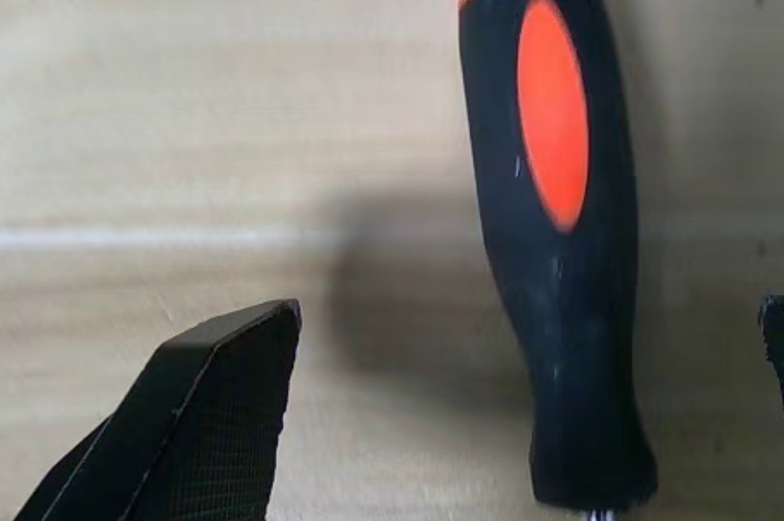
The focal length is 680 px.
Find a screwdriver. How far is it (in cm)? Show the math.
Pixel: (556, 206)
Opposite edges: (504, 307), (634, 291)
Apparent size = √((634 - 504)² + (307 - 291)²) = 131 px
Physical size ≈ 2.0 cm
Distance from the camera = focal length · physical size / apparent size = 680 · 2.0 / 131 = 10.4 cm
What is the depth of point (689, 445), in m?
0.111
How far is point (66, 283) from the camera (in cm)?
12.1
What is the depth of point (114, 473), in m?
0.060
